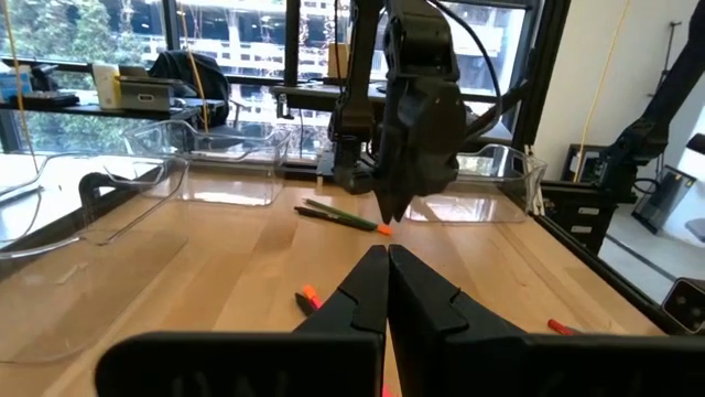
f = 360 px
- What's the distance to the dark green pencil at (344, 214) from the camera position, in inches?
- 22.9in
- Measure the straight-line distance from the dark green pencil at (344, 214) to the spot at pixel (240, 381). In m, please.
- 0.545m
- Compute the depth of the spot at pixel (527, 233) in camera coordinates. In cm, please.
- 59.4cm
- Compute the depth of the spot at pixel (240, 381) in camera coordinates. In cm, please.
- 3.6cm
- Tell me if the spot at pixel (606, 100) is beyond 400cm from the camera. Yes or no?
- no
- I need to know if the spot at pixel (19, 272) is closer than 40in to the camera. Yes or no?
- yes
